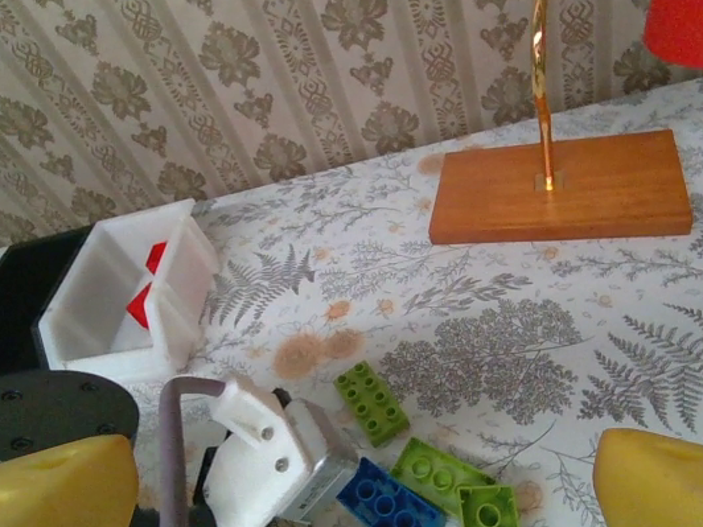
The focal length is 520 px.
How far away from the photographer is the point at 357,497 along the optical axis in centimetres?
33.1

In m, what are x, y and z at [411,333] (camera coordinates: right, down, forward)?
(0.050, 0.058, 0.425)

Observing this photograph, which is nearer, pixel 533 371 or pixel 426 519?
pixel 426 519

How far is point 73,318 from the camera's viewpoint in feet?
1.611

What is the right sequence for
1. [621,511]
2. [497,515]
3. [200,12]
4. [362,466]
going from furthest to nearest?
[200,12] → [362,466] → [497,515] → [621,511]

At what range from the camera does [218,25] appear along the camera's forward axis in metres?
0.534

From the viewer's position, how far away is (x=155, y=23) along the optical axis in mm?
535

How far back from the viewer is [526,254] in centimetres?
44.3

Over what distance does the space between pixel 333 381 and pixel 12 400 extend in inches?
10.03

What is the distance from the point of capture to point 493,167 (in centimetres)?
50.7

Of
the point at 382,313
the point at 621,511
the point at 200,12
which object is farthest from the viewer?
the point at 200,12

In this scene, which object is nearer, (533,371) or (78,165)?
(533,371)

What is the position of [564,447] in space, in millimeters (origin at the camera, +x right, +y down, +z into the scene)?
(136, 117, 326)

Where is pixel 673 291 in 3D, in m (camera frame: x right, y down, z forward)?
(0.238, 0.021, 0.375)

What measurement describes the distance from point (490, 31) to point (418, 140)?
0.477 feet

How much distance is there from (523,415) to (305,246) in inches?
11.22

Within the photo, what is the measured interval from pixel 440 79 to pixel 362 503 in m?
0.435

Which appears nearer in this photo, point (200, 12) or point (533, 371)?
point (533, 371)

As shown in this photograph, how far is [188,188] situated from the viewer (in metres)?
0.683

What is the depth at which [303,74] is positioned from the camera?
0.566 m

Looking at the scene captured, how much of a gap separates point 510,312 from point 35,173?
24.67 inches

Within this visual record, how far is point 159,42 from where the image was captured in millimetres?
550

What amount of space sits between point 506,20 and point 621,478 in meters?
0.526
